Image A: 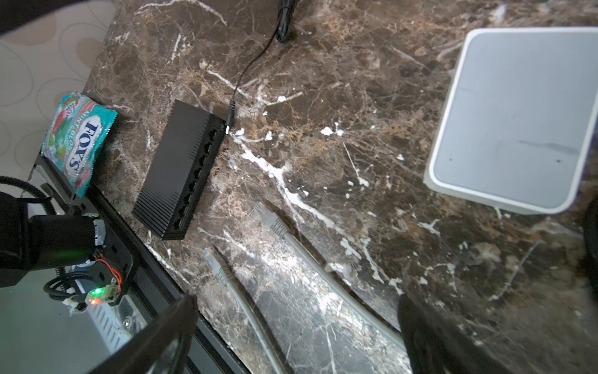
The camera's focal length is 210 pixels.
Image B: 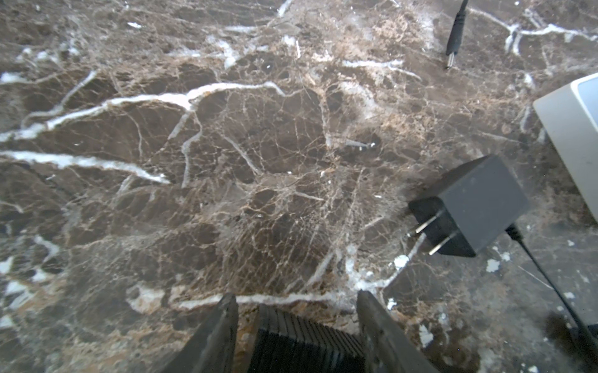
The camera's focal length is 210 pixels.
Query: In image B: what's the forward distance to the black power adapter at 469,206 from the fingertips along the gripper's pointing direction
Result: Looks like 0.031 metres.
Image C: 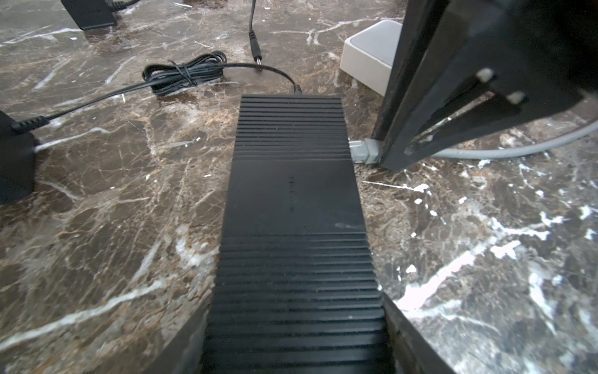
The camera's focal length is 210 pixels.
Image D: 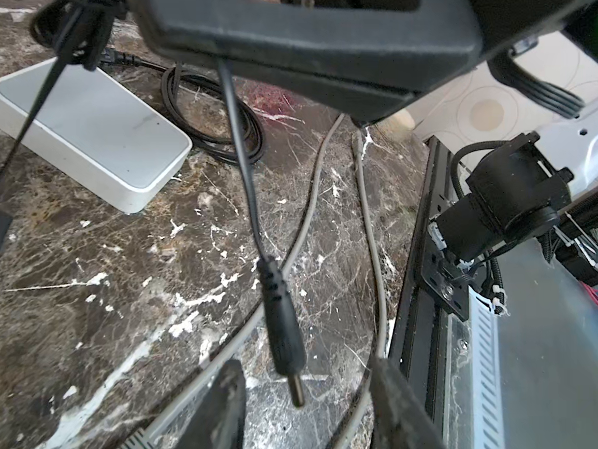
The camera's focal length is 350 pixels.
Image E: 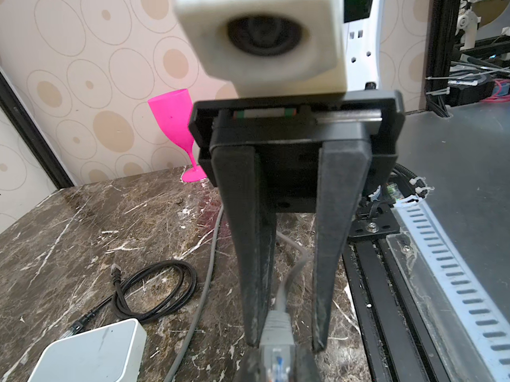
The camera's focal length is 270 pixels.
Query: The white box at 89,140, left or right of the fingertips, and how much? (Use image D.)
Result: For the white box at 89,140: 0.131 metres to the left.
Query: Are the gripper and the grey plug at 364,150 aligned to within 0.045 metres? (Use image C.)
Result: no
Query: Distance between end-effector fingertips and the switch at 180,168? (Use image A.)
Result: That's about 0.199 metres.
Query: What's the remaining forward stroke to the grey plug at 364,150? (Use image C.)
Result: 0.066 metres ahead.
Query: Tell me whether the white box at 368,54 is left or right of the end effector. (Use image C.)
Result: Right, as far as I can tell.
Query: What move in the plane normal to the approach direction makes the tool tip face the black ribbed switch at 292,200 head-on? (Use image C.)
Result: Just 0.001 metres to the left and 0.038 metres up.
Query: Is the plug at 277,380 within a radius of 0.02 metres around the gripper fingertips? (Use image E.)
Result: yes
